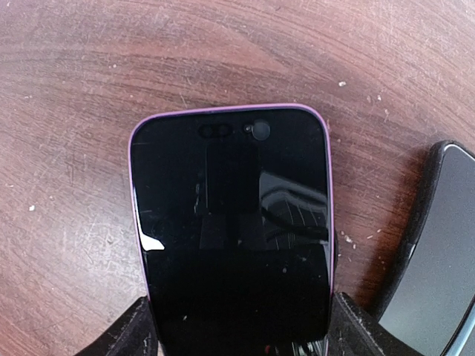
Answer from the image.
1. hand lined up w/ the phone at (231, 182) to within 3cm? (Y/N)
N
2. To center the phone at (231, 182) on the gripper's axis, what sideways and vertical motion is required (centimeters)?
left by 0.5cm, up by 5.2cm
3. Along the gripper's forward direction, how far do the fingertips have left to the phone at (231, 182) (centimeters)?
1.3cm
